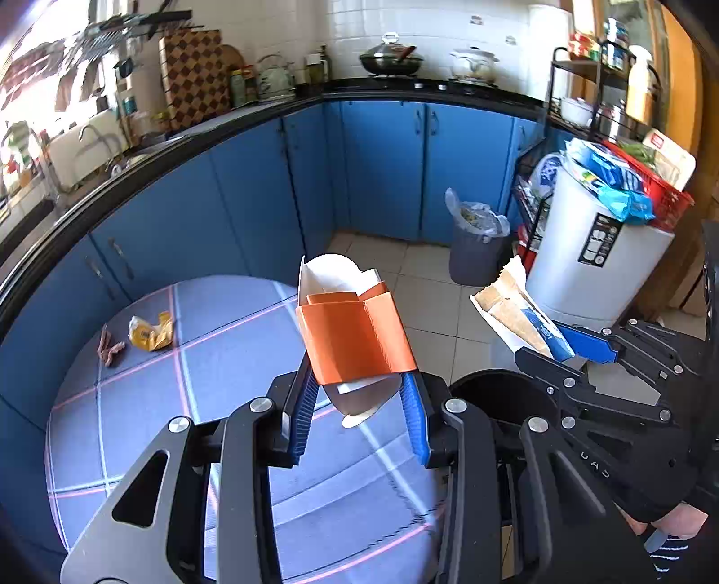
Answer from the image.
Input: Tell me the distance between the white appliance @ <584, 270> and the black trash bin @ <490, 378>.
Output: Roughly 414 mm.
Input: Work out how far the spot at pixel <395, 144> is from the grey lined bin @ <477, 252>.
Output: Roughly 583 mm.
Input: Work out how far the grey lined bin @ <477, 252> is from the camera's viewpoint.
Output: Roughly 1070 mm.
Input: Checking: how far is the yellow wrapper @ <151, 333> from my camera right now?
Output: Roughly 311 mm.
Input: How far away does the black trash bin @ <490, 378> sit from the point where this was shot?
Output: Roughly 346 mm.
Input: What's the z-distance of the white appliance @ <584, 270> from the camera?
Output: Roughly 493 mm.
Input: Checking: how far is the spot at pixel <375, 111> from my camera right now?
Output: Roughly 1014 mm.
